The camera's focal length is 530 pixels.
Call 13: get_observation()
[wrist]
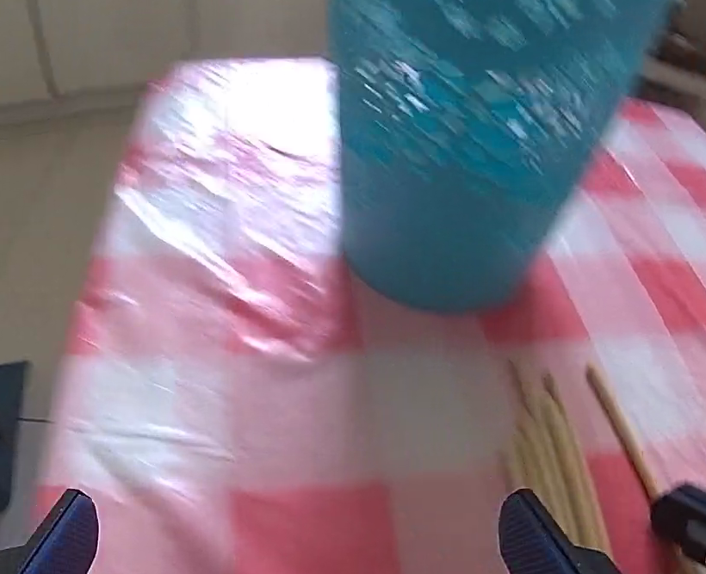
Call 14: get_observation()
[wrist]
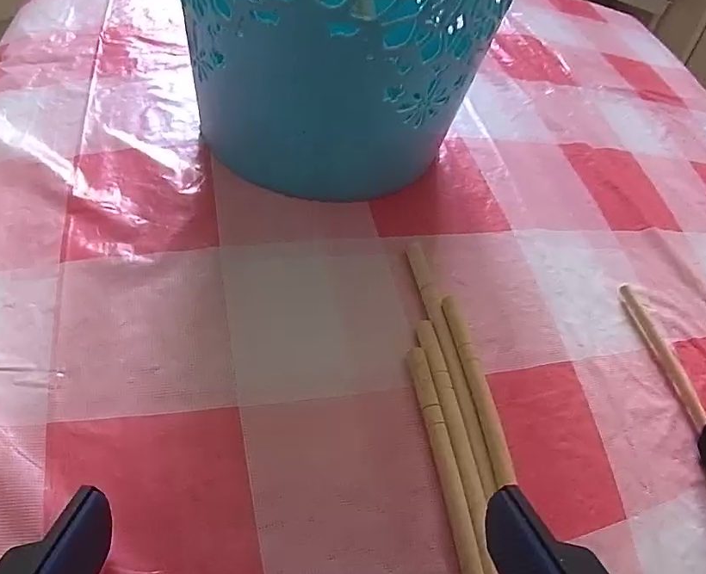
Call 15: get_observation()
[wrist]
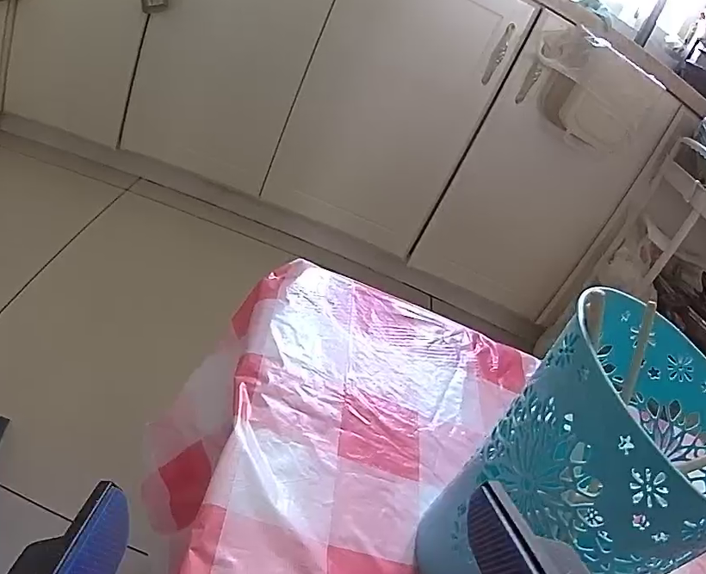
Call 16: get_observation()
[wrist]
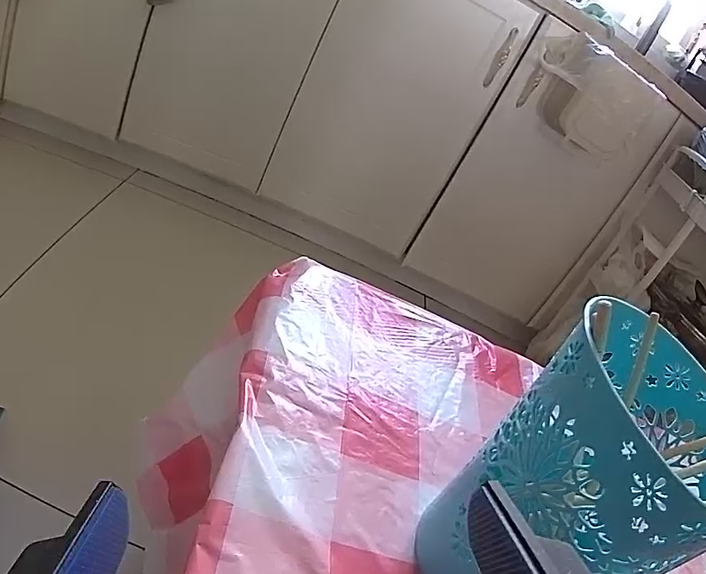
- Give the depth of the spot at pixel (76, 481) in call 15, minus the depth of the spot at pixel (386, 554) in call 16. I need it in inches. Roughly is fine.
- 14 inches
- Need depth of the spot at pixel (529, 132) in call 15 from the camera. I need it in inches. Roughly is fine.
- 40 inches
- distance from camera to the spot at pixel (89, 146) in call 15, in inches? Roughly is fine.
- 46 inches
